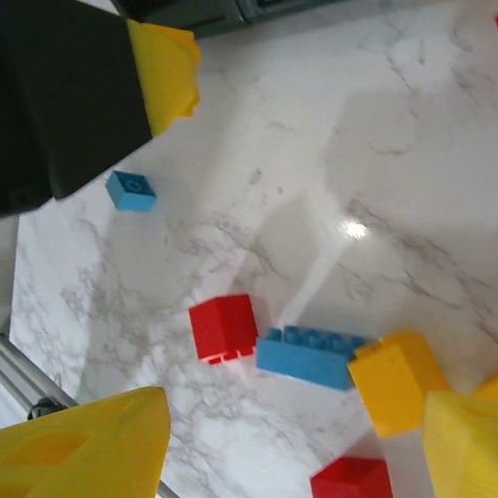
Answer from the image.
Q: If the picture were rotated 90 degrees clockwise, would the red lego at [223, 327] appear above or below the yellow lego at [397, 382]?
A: above
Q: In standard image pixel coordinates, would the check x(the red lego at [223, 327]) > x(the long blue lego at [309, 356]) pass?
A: no
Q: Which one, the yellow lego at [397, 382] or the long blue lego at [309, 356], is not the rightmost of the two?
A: the long blue lego
